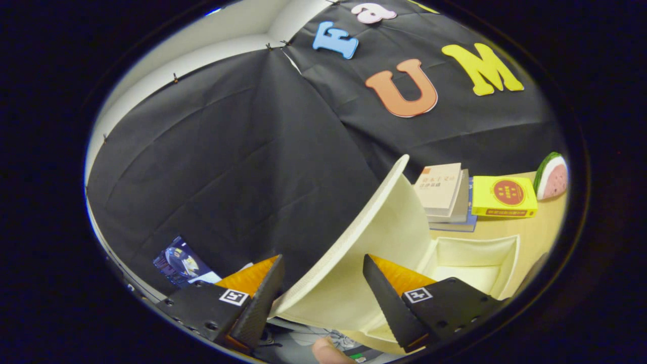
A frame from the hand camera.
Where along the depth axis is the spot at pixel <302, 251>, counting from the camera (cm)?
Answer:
83.0
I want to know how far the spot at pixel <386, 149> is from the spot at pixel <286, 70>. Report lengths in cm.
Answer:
85.2
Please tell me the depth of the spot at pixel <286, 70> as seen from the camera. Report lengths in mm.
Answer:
744
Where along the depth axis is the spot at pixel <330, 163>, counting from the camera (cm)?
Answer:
87.7
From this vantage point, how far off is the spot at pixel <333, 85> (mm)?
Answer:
800
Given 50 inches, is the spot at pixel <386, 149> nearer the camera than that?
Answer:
yes
